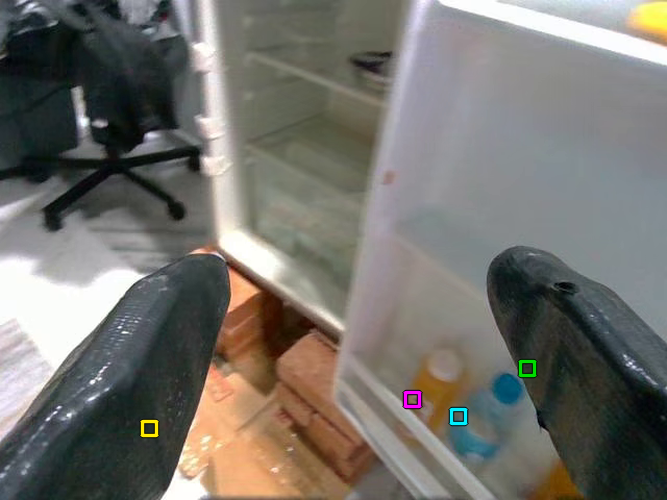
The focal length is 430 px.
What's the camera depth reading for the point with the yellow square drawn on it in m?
0.062 meters
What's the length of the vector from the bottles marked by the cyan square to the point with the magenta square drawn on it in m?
0.064 meters
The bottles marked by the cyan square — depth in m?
0.483 meters
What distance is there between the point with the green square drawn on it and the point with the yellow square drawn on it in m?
0.071 meters
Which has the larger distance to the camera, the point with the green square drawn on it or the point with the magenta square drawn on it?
the point with the magenta square drawn on it
